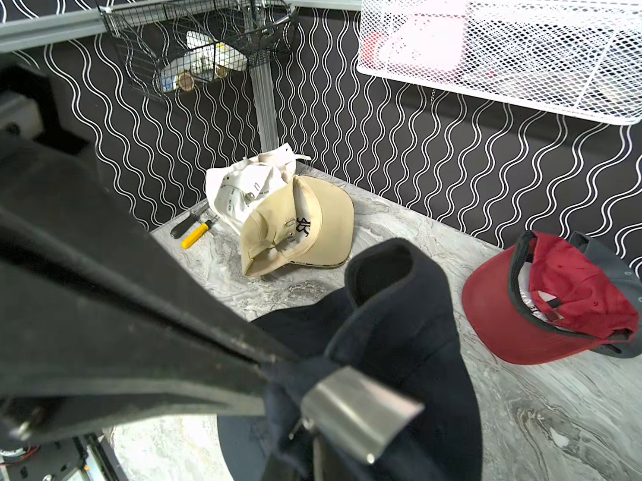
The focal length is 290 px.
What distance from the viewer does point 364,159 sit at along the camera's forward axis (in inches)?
31.08

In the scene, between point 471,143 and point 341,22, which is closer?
point 471,143

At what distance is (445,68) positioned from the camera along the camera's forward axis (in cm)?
46.0

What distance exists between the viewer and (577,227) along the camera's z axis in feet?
1.83

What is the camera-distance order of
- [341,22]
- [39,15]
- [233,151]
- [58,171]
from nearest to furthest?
[58,171], [39,15], [341,22], [233,151]

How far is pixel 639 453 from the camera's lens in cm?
39.1

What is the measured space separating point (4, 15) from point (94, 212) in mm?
638

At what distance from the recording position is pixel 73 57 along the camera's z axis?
19.79 inches

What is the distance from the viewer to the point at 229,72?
616 mm

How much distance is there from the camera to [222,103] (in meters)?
0.79

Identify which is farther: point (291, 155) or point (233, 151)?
point (233, 151)

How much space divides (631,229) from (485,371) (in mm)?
343

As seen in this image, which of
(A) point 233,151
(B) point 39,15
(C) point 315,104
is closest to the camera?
(B) point 39,15

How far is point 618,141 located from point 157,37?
85.0 centimetres

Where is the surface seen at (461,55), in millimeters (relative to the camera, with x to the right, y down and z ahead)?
(210, -259, 442)

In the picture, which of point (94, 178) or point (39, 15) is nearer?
point (94, 178)

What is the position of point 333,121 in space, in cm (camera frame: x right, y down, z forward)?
(3.3, -30.2, 79.3)

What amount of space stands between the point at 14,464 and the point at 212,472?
0.25 m

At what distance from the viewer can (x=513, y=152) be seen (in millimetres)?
564

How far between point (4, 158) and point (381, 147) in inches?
29.33

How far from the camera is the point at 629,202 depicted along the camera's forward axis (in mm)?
496

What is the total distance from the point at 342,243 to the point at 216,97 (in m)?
0.50

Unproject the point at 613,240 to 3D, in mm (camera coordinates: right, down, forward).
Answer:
(519, 0, 534)
